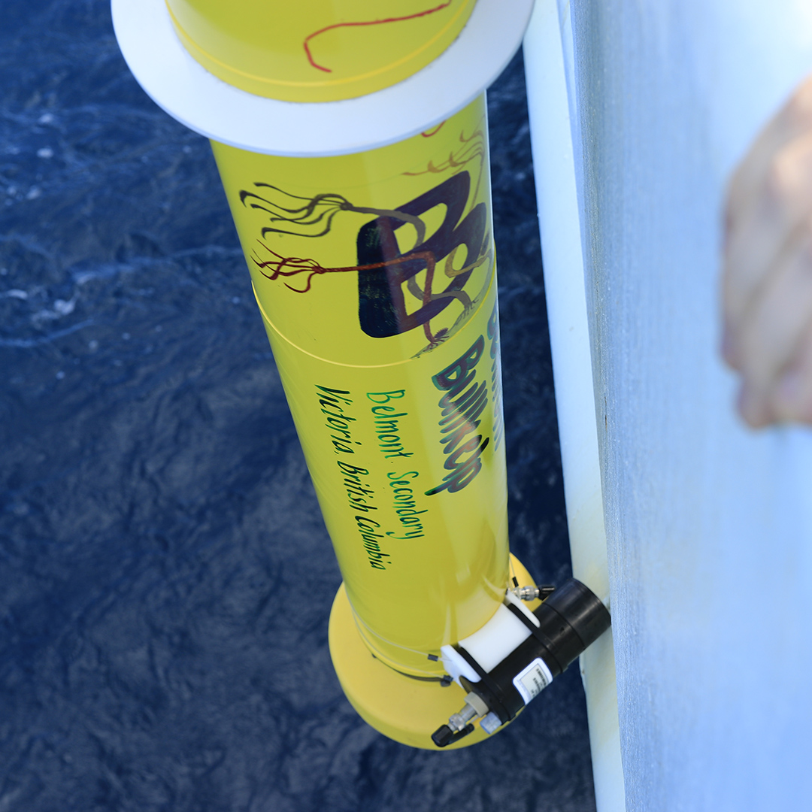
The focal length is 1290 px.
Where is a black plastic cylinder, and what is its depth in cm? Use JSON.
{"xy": [545, 643], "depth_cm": 125.1}
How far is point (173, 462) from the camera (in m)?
1.700
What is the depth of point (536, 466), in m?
1.660
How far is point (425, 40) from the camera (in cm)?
76.6
